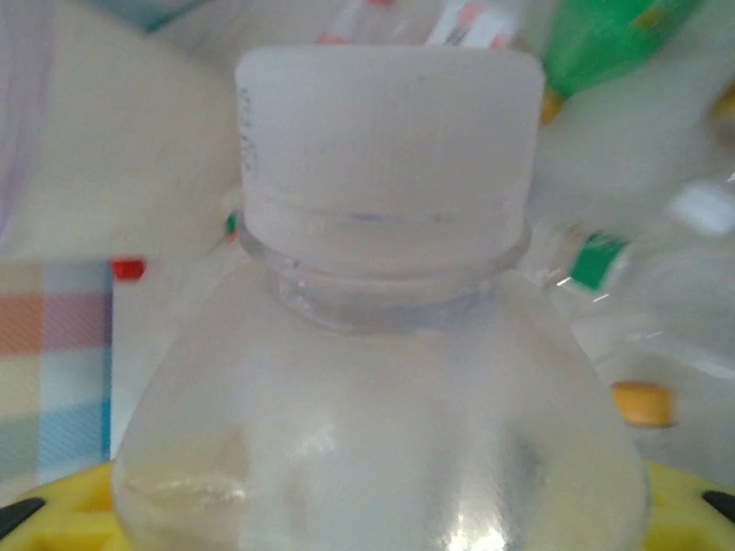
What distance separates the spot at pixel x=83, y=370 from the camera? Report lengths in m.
around 0.701 m
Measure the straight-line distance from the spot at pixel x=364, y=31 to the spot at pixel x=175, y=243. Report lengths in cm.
around 27.8 cm
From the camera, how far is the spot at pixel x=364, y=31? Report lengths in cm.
around 36.6 cm
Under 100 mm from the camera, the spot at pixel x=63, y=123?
nope
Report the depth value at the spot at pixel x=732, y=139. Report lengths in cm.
around 24.6 cm
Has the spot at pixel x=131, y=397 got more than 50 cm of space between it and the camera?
yep
